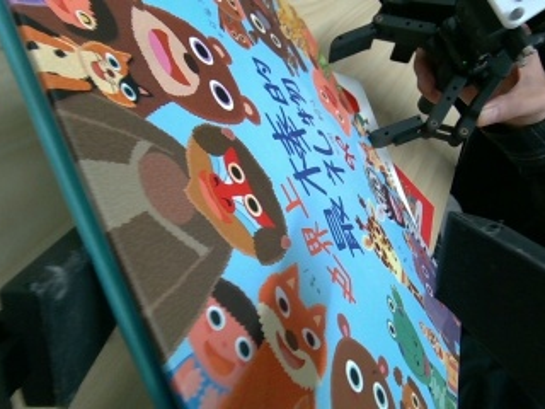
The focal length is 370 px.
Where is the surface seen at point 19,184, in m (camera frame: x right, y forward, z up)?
(-0.112, 0.157, 0.009)

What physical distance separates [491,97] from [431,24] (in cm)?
8.1

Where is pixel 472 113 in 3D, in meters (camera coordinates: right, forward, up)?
(0.150, 0.285, 0.068)

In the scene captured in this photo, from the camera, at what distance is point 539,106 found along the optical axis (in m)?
0.334

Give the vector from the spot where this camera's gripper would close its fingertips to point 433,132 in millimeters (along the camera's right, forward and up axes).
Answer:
(119, 174, 63)

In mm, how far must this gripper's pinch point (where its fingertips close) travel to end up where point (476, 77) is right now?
262

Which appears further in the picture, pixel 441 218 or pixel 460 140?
pixel 441 218

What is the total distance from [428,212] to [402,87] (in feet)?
0.552

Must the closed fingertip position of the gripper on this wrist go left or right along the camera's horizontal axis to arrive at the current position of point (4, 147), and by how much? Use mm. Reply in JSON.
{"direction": "left", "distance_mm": 123}

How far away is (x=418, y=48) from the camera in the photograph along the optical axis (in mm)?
321

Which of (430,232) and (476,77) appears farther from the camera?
(430,232)

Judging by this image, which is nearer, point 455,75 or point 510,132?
point 455,75

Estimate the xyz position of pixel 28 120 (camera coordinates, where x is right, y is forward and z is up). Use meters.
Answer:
(-0.116, 0.168, 0.040)

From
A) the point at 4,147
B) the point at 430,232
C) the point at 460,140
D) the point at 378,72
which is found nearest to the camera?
the point at 4,147

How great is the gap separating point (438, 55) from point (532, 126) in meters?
0.135

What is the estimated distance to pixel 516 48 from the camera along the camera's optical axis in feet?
0.884

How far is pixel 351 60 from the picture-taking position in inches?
15.40

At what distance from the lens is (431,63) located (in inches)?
12.76

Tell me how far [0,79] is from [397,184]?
277mm

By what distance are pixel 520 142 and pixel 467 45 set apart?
14.8cm

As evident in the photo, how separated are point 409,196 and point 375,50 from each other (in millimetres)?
193

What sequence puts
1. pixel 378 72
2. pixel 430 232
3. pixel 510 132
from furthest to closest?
1. pixel 378 72
2. pixel 510 132
3. pixel 430 232

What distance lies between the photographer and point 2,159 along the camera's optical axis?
156mm

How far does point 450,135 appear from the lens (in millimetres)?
289

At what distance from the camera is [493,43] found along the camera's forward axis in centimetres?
27.2

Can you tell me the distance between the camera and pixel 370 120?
0.329 m
